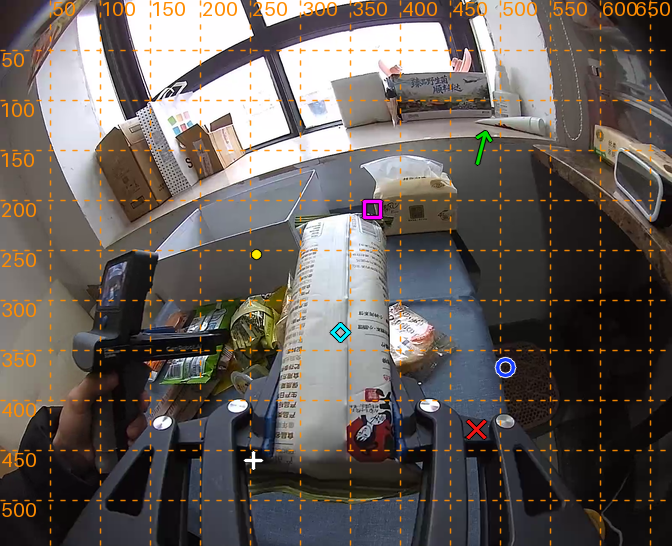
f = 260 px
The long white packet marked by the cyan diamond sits 3.7 in from the camera.
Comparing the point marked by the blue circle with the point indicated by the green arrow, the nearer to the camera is the point indicated by the green arrow.
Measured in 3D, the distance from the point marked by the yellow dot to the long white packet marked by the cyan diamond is 10.3 in.
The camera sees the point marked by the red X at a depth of 2.6 in.
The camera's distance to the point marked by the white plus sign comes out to 2.5 in.
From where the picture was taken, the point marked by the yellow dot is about 12.9 in away.
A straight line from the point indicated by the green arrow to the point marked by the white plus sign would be 25.0 in long.
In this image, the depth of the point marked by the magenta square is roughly 20.1 in.
